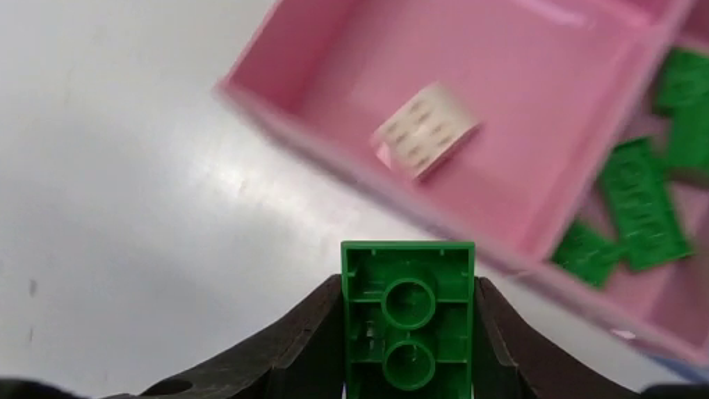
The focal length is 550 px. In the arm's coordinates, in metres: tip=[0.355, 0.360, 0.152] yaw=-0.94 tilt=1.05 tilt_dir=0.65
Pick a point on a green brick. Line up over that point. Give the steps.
Green brick: at (408, 288)
Spot straight below the gripper: (409, 291)
Error right in the picture ≈ 0.001 m
Error up in the picture ≈ 0.000 m
Picture right, in the arm's axes = (cos(yaw), sin(yaw)) = (cos(-0.94), sin(-0.94)) = (0.590, -0.808)
Picture up, in the arm's axes = (-sin(yaw), cos(yaw)) = (0.808, 0.590)
Move = error right × picture right + error up × picture up = 0.001 × (0.590, -0.808) + 0.000 × (0.808, 0.590) = (0.001, -0.001) m
Goal = tip + move = (0.355, 0.360) + (0.001, -0.001) = (0.356, 0.359) m
Distance to move = √(0.001² + (-0.001)²) = 0.001 m
Already lined up (within 0.02 m)? 0.001 < 0.02, so yes
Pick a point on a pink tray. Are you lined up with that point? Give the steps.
Pink tray: at (544, 3)
Spot straight below the gripper: (409, 291)
Error right in the picture ≈ 0.062 m
Error up in the picture ≈ 0.165 m
Picture right, in the arm's axes = (cos(yaw), sin(yaw)) = (cos(-0.94), sin(-0.94)) = (0.590, -0.808)
Picture up, in the arm's axes = (-sin(yaw), cos(yaw)) = (0.808, 0.590)
Move = error right × picture right + error up × picture up = 0.062 × (0.590, -0.808) + 0.165 × (0.808, 0.590) = (0.170, 0.047) m
Goal = tip + move = (0.355, 0.360) + (0.170, 0.047) = (0.525, 0.407) m
Distance to move = √(0.170² + 0.047²) = 0.176 m
Lined up (within 0.02 m)? 0.176 ≥ 0.02, so no
